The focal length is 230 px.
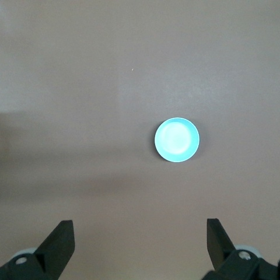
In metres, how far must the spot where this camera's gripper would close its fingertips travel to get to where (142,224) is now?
0.551

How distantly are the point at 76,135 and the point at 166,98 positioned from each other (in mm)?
274

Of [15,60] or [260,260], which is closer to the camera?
[260,260]

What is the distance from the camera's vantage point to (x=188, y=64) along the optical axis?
61.9cm

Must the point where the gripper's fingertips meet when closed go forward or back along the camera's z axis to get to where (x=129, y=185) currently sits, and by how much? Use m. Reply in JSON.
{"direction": "forward", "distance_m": 0.503}

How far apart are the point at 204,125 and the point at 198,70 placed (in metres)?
0.156

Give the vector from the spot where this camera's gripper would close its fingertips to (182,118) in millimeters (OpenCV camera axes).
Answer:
(117, -119, 449)

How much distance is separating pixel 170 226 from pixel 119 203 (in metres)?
0.169

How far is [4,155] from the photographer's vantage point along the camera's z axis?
67.0 cm

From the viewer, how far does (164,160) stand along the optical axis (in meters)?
0.653

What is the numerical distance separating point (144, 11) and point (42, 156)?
0.495m

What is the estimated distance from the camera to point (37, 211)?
68.7 centimetres

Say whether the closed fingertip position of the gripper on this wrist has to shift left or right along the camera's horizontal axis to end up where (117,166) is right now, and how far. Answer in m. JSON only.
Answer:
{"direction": "left", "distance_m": 0.065}

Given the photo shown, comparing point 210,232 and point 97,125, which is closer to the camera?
point 210,232

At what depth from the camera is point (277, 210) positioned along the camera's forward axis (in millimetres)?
658

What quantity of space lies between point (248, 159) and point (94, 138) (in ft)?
1.486

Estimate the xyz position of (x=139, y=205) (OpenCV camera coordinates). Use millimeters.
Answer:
(0, 195, 672)

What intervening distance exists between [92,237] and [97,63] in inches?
20.04

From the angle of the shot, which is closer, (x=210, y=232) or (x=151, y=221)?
(x=210, y=232)

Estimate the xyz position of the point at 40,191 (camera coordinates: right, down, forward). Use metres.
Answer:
(-0.291, 0.152, 0.679)

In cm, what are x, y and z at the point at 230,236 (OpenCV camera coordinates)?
(27.7, 29.7, 67.2)

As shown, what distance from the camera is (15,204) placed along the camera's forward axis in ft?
2.253

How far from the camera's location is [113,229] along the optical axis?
2.243ft

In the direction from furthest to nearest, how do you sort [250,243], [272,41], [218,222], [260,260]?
[250,243] > [272,41] > [218,222] > [260,260]

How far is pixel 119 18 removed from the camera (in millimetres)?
612

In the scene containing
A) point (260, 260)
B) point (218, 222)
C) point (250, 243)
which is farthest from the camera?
point (250, 243)

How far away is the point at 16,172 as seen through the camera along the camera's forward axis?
675 mm
